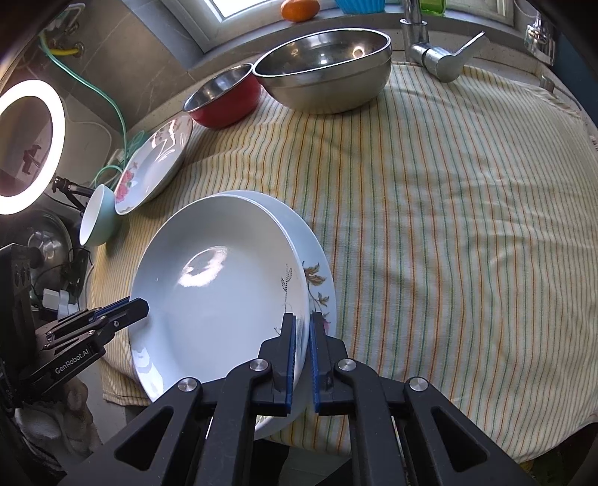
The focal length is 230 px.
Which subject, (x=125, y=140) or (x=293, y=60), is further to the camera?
(x=125, y=140)

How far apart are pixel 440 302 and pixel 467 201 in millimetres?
82

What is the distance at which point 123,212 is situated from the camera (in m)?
0.243

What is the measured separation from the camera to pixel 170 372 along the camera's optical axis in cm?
16.0

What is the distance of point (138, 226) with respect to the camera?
0.902 feet

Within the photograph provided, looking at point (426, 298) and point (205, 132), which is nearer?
point (426, 298)

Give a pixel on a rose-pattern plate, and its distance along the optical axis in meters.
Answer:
(153, 164), 0.304 meters

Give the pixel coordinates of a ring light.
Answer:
[26, 146]

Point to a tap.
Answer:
[437, 56]

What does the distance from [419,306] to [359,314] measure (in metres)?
0.041

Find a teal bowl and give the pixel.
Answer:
(99, 217)

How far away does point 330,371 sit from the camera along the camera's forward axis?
7.5 cm

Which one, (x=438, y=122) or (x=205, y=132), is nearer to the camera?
(x=438, y=122)

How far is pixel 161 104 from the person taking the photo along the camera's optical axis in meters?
0.419

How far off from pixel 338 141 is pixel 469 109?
0.513 ft

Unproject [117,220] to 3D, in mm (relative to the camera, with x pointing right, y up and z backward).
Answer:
(-304, 66, -292)

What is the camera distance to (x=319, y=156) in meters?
0.192

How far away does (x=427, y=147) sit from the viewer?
0.162 metres

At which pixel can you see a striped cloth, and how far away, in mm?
(448, 206), 146 mm

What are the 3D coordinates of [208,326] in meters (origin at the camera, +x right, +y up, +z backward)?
(-0.072, -0.052, -0.166)

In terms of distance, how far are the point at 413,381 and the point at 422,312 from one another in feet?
0.261

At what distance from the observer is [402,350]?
13.2 cm

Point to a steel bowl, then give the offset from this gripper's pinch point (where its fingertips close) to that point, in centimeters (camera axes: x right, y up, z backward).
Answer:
(325, 71), offset (1.8, 18.1, -0.3)
